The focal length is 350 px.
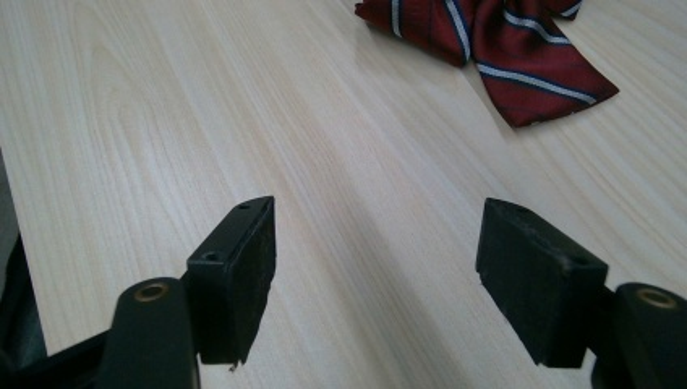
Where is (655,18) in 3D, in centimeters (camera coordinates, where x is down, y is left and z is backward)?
(-10.1, -17.9, -20.1)

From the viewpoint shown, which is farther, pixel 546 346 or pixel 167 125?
pixel 167 125

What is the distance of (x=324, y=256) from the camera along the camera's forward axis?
6.60 inches

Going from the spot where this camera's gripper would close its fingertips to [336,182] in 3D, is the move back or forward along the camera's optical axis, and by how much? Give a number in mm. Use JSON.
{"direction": "forward", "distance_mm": 67}

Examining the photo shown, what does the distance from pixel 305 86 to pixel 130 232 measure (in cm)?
12.0

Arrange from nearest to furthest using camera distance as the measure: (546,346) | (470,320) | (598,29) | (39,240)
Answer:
(546,346), (470,320), (39,240), (598,29)

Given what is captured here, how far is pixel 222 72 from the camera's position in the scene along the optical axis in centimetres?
20.5

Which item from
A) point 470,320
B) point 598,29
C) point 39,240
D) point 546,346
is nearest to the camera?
point 546,346

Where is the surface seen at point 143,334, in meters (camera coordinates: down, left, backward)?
(0.022, 0.031, -0.055)

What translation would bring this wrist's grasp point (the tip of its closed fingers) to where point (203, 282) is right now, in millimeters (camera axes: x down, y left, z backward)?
(10, 36, 45)

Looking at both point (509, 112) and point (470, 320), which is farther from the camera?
point (509, 112)

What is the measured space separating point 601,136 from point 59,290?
281 mm

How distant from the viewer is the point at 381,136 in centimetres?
18.6

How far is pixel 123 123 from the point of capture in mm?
198

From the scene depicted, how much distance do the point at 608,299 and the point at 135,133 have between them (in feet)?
0.714

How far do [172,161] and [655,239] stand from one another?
241mm

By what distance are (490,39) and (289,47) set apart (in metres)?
0.113

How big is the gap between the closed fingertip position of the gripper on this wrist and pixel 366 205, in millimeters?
62

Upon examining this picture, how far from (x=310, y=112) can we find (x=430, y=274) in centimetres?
10.5

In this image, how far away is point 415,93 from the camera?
0.193 m

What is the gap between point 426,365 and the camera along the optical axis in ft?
0.491

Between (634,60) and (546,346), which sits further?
(634,60)

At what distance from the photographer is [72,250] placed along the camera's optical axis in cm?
17.6

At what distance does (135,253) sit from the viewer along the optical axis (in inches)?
6.83

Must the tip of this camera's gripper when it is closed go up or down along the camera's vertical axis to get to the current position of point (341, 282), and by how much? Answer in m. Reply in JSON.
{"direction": "down", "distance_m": 0.034}

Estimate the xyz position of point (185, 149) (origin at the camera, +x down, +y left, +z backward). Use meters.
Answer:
(-0.024, 0.085, -0.191)

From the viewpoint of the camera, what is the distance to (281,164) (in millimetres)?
185
